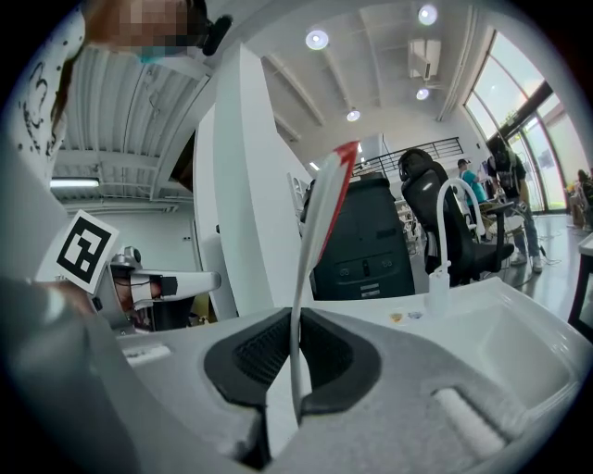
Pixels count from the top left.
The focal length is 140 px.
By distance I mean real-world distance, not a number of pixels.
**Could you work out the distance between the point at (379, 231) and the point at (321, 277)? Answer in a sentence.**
The distance is about 39cm.

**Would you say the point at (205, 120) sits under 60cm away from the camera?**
No

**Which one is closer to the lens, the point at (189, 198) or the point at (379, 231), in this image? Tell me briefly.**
The point at (379, 231), it seems.

